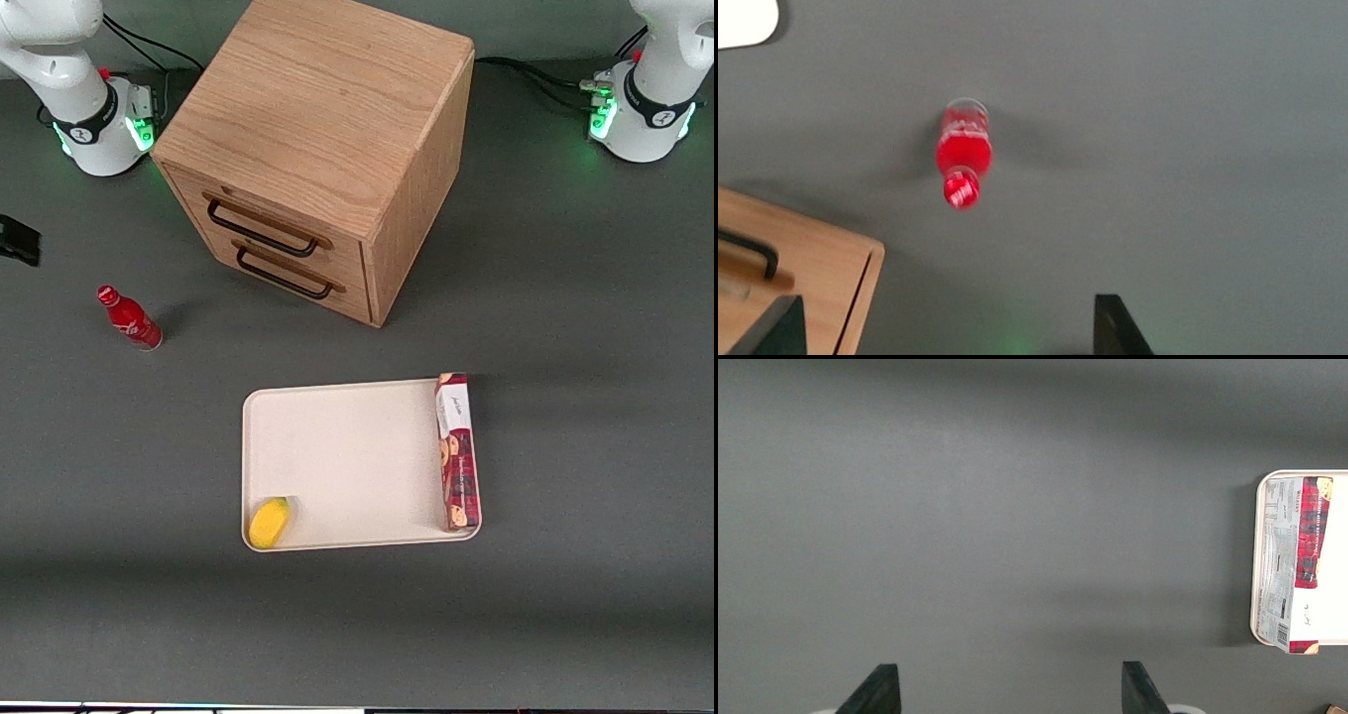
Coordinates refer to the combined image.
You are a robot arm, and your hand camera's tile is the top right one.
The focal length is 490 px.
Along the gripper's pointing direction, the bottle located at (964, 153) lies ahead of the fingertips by 285 millimeters.
